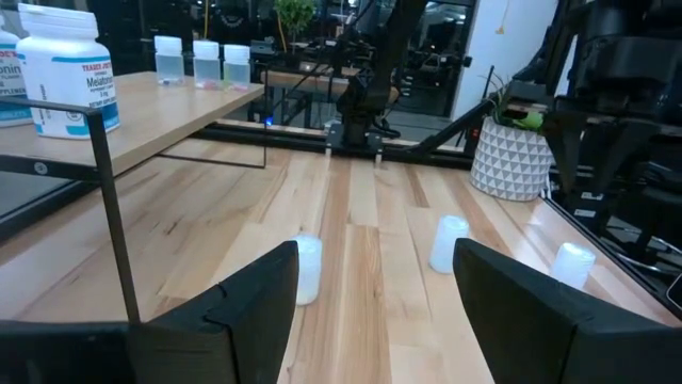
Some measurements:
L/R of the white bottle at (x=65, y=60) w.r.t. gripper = left
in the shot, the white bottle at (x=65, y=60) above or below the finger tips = above
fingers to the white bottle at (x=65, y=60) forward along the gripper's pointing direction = 144 mm
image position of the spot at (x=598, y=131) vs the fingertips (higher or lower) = higher
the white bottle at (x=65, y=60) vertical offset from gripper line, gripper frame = 62 mm up
